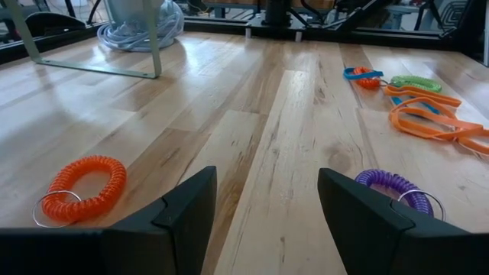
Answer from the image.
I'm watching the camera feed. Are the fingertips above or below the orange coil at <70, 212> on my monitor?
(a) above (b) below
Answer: (a) above
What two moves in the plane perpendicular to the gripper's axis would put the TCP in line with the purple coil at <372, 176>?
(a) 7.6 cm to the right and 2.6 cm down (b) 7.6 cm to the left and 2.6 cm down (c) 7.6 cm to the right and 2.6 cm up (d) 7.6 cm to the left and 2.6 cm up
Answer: (a) 7.6 cm to the right and 2.6 cm down
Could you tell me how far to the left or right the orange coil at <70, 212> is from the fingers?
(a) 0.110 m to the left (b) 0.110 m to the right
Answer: (a) 0.110 m to the left
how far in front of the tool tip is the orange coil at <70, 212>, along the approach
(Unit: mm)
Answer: 20 mm
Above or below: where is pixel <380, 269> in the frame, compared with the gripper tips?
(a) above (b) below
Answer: (b) below
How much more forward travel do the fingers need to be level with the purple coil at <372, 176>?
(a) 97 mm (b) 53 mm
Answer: (b) 53 mm
